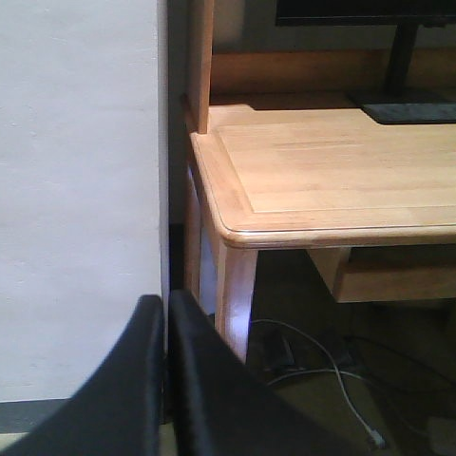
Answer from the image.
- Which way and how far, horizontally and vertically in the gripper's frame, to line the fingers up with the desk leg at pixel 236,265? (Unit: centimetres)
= right 9.1 / down 19.4
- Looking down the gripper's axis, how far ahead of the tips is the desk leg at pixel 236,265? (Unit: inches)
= 15.3
